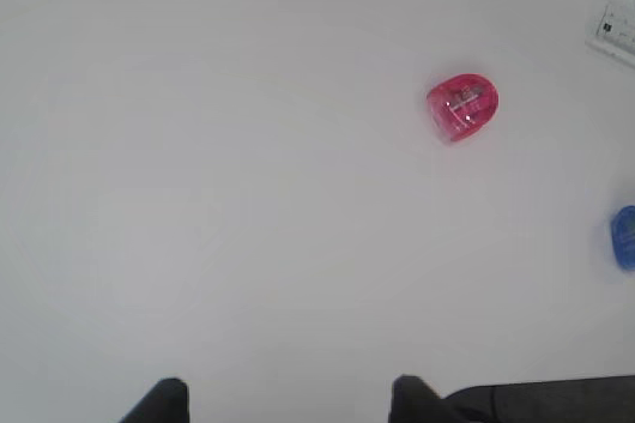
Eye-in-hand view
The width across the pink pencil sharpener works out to 41 mm.
